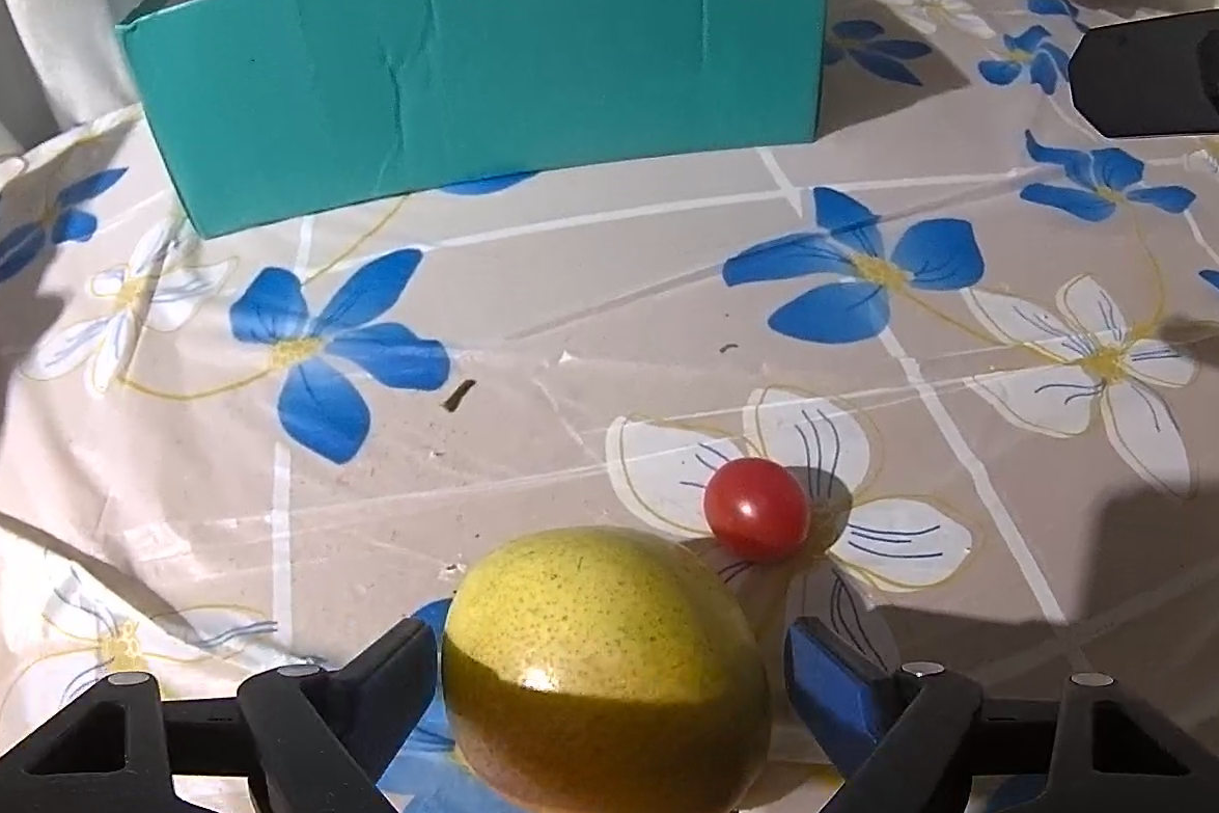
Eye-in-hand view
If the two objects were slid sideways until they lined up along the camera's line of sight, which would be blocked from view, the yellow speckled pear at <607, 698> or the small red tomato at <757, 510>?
The small red tomato
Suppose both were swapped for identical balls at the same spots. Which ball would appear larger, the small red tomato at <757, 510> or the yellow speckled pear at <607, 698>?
The yellow speckled pear
